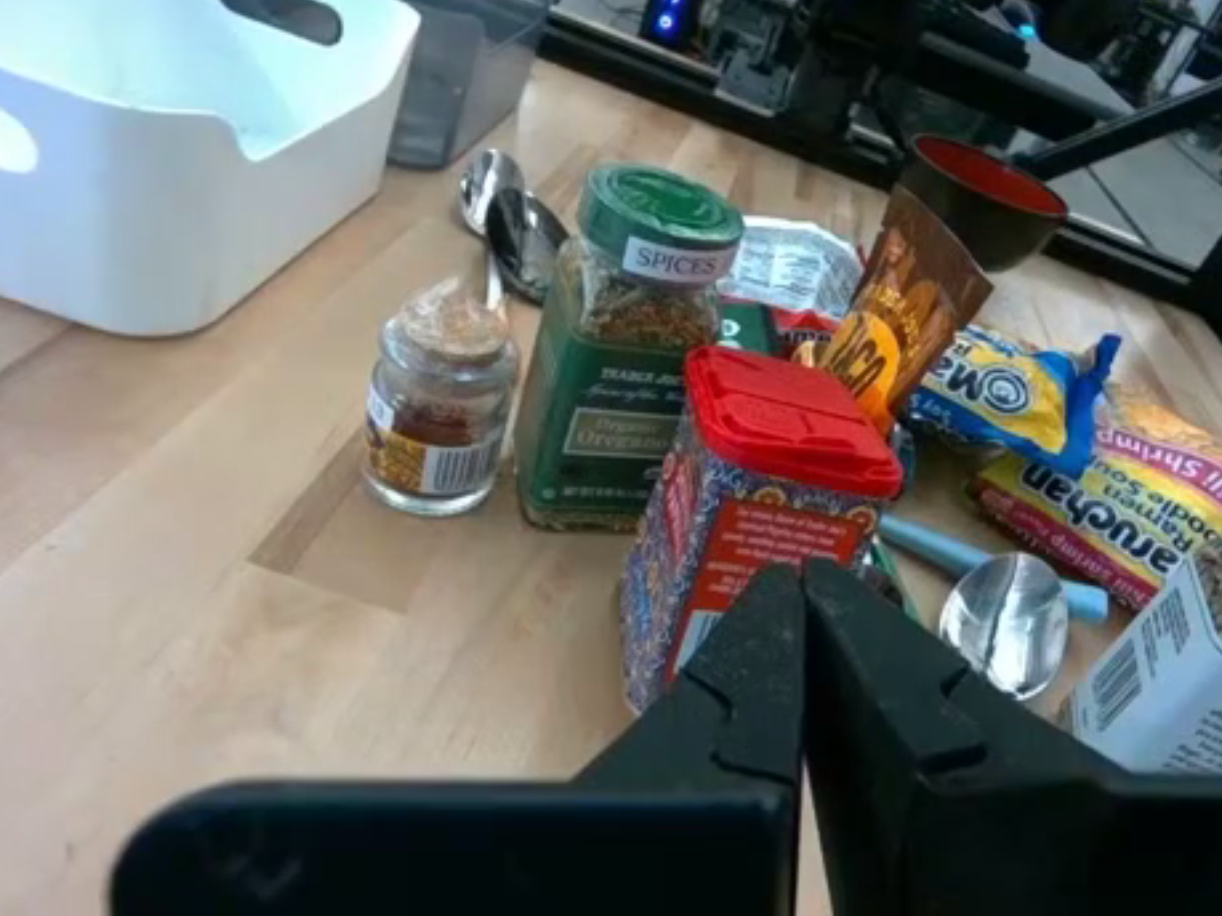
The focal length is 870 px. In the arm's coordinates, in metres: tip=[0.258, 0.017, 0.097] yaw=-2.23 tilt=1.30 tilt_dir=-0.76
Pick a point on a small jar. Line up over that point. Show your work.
Small jar: pixel (443, 387)
Going straight down, the gripper lands: below the image
Offset right in the image ≈ -0.064 m
Offset up in the image ≈ 0.120 m
Image right, in the arm's axes = (cos(yaw), sin(yaw)) = (cos(-2.23), sin(-2.23)) = (-0.612, -0.790)
Image up, in the arm's axes = (-sin(yaw), cos(yaw)) = (0.790, -0.612)
Move = offset right * image right + offset up * image up = -0.064 * (-0.612, -0.790) + 0.120 * (0.790, -0.612) = (0.134, -0.023) m
Goal = tip + move = (0.258, 0.017) + (0.134, -0.023) = (0.392, -0.006) m
Length of the move = sqrt(0.134^2 + (-0.023)^2) = 0.136 m
Already lined up (within 0.02 m)? 0.136 >= 0.02, so no
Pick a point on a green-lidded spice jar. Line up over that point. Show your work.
Green-lidded spice jar: pixel (632, 302)
Going straight down, the gripper lands: below the image
Offset right in the image ≈ -0.022 m
Offset up in the image ≈ 0.123 m
Image right, in the arm's axes = (cos(yaw), sin(yaw)) = (cos(-2.23), sin(-2.23)) = (-0.612, -0.790)
Image up, in the arm's axes = (-sin(yaw), cos(yaw)) = (0.790, -0.612)
Move = offset right * image right + offset up * image up = -0.022 * (-0.612, -0.790) + 0.123 * (0.790, -0.612) = (0.111, -0.058) m
Goal = tip + move = (0.258, 0.017) + (0.111, -0.058) = (0.369, -0.041) m
Length of the move = sqrt(0.111^2 + (-0.058)^2) = 0.125 m
Already lined up (within 0.02 m)? 0.125 >= 0.02, so no
